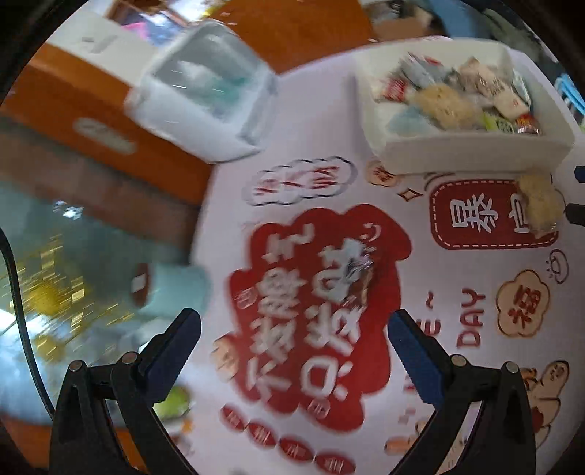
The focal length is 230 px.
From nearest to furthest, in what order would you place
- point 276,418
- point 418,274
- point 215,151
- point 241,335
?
point 418,274, point 276,418, point 241,335, point 215,151

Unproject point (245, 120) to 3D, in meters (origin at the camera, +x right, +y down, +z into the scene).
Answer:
(-0.085, -0.241, 0.372)

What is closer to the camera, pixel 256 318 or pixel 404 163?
pixel 404 163

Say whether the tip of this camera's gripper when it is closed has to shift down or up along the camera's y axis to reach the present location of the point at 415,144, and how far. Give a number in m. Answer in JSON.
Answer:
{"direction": "up", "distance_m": 0.146}

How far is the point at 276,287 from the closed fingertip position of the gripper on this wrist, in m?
0.21

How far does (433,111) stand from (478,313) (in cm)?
25.1

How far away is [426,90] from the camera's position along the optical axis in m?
0.21

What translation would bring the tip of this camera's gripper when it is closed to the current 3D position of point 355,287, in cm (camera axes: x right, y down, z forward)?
(7.7, 1.2, 12.6)

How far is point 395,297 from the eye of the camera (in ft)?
0.79

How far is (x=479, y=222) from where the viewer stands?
0.658 ft

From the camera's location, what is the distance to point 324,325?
280mm

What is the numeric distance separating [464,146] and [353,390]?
0.32 m

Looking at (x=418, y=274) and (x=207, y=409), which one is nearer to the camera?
(x=418, y=274)

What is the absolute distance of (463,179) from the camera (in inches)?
8.66

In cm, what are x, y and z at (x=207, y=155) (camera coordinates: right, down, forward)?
(-18.8, -20.8, 45.2)

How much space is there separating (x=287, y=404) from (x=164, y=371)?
10.82 inches

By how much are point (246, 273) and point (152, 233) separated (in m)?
0.26

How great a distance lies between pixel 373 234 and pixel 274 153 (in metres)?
0.26

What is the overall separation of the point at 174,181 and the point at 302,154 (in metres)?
0.30

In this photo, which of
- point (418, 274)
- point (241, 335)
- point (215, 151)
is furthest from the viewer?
point (215, 151)

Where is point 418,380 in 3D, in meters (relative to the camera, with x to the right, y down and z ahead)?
(0.052, 0.054, 0.069)

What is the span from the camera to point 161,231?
0.47 m

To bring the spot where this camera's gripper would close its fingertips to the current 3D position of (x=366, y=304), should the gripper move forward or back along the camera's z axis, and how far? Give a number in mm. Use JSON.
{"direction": "forward", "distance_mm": 125}

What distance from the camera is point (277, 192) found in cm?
38.2

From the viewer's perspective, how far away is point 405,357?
0.273ft

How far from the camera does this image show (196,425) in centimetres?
35.1

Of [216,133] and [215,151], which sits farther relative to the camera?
[215,151]
